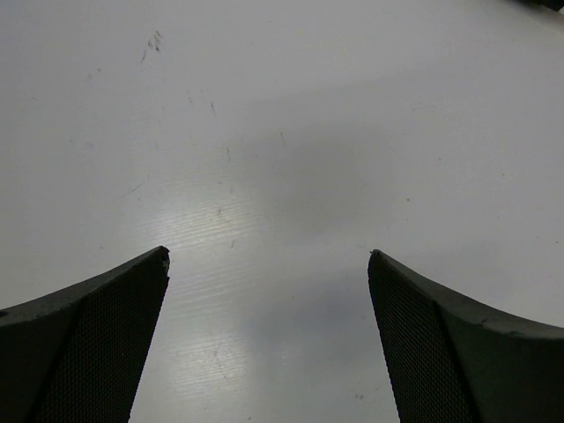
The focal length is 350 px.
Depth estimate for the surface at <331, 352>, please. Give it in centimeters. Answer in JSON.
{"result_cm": 37.1}

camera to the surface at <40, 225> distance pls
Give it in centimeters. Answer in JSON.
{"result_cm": 37.1}

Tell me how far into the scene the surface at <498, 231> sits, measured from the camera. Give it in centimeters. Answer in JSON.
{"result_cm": 39.8}

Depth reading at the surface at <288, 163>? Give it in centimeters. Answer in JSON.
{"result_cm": 39.4}

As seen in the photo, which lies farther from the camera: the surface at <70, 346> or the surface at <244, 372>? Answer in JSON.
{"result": "surface at <244, 372>"}

